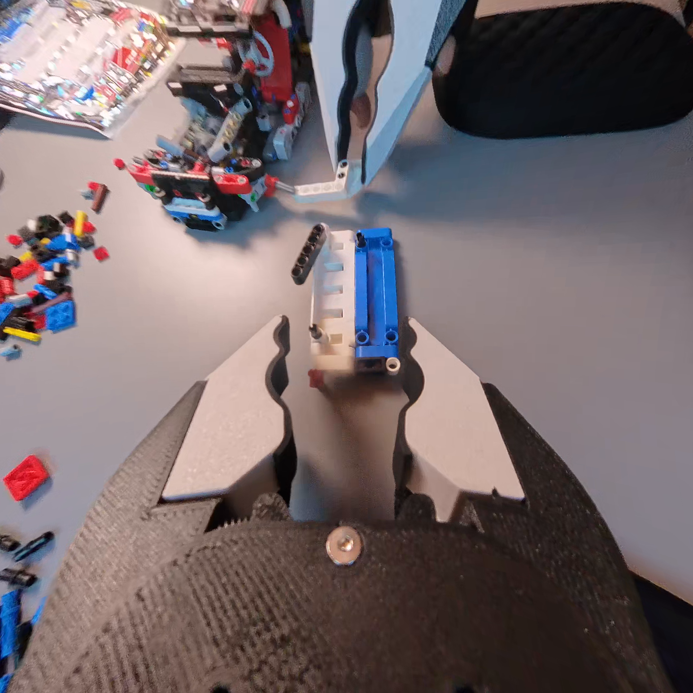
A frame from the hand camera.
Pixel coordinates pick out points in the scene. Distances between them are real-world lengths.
pixel (670, 516) to pixel (515, 449) dist: 5.0 inches
pixel (670, 516) distance to camera: 5.1 inches
measured depth of pixel (515, 449): 2.8 inches
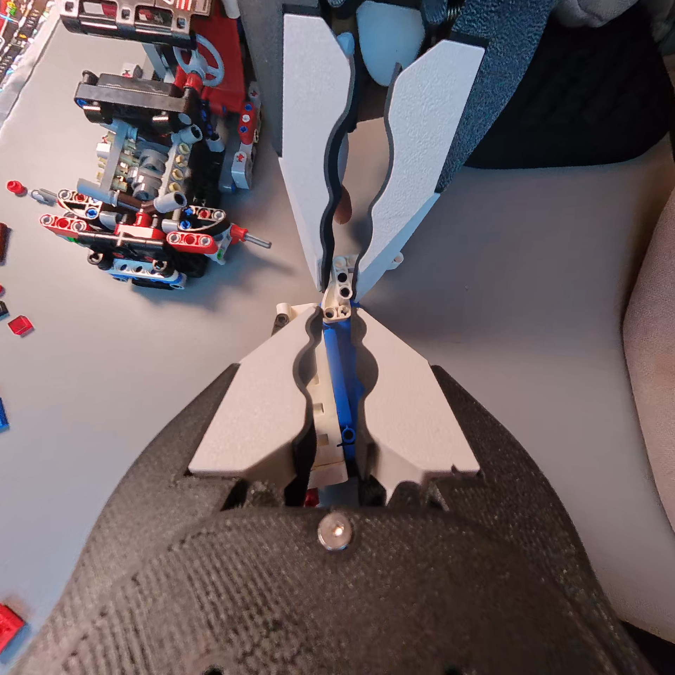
pixel (646, 415) to pixel (85, 42) dist: 17.4 inches
pixel (215, 559) distance to camera: 1.8 inches
measured depth of pixel (583, 79): 7.6 inches
